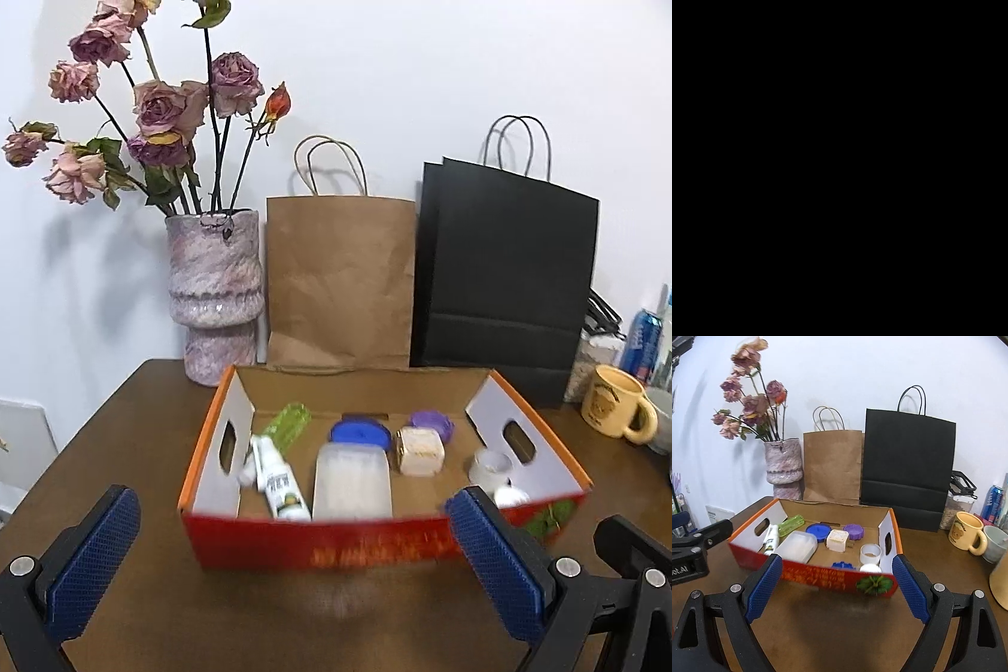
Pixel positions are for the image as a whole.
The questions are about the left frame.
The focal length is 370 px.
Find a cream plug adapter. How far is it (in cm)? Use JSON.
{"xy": [418, 452], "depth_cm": 33.6}
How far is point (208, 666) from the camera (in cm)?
17.9
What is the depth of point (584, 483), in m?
0.23
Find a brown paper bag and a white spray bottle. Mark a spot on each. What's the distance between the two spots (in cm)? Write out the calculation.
Brown paper bag: at (338, 282), depth ≈ 47.4 cm
White spray bottle: at (279, 482), depth ≈ 29.4 cm
Offset across the image ≈ 22.4 cm
Depth offset = 47.4 − 29.4 = 18.0 cm
Total distance = √(offset across the image² + depth offset²) = √(22.4² + 18.0²) = 28.7 cm
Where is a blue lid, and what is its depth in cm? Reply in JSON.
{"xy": [359, 432], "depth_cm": 39.0}
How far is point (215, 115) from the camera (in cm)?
30.1
